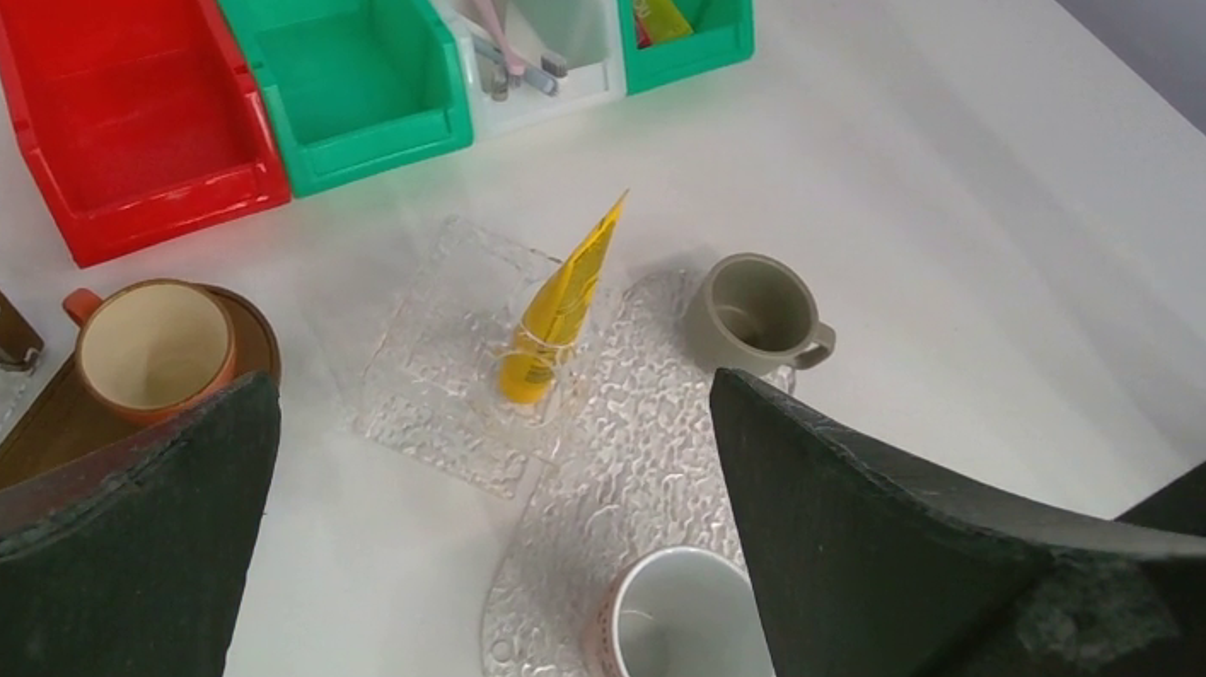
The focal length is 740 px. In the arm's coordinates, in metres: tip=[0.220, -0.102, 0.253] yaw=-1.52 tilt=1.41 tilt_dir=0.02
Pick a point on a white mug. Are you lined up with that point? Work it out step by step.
White mug: at (672, 643)
Spot straight below the gripper: (428, 586)
Error right in the image ≈ 0.121 m
Error up in the image ≈ -0.027 m
Image right, in the arm's axes = (cos(yaw), sin(yaw)) = (cos(-1.52), sin(-1.52)) = (0.051, -0.999)
Image up, in the arm's axes = (-sin(yaw), cos(yaw)) = (0.999, 0.051)
Move = error right × image right + error up × image up = 0.121 × (0.051, -0.999) + (-0.027) × (0.999, 0.051) = (-0.021, -0.122) m
Target = tip + move = (0.220, -0.102) + (-0.021, -0.122) = (0.199, -0.224) m
Length of the move = √((-0.021)² + (-0.122)²) = 0.124 m
Lined up (within 0.02 m)? 0.124 ≥ 0.02, so no
